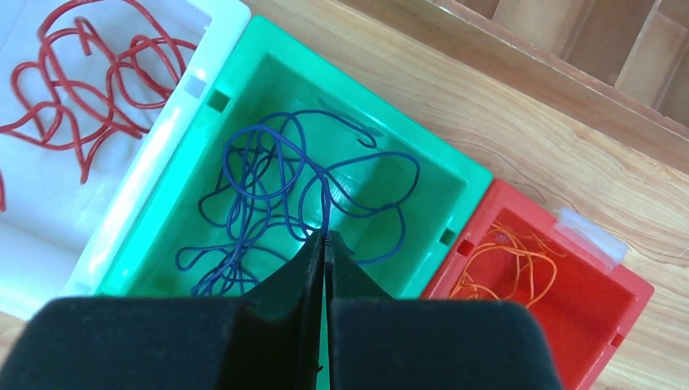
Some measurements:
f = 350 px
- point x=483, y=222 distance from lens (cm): 15.9
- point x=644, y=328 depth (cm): 29.4
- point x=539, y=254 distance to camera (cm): 21.1
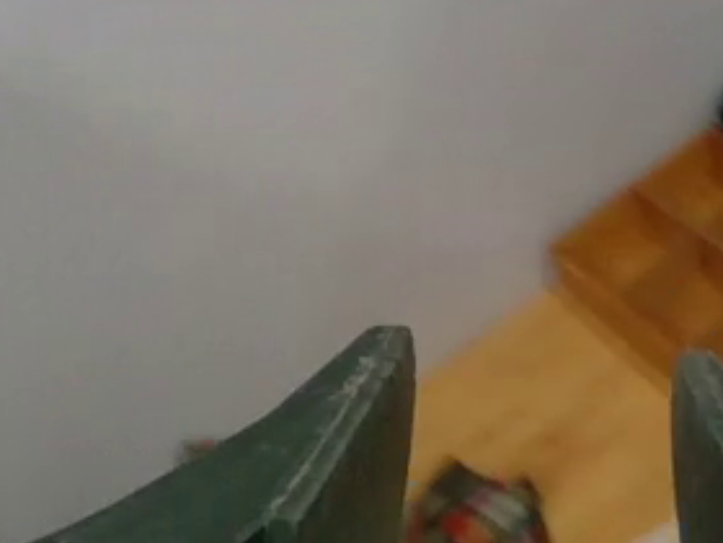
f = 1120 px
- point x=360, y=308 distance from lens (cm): 86.3
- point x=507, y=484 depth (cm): 78.5
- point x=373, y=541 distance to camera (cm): 13.2
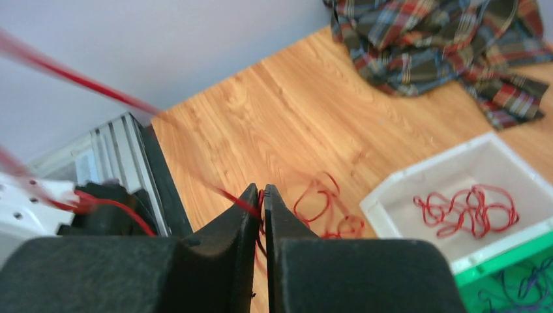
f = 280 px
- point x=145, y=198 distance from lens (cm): 47.5
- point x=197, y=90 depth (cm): 65.1
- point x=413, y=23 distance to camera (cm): 50.8
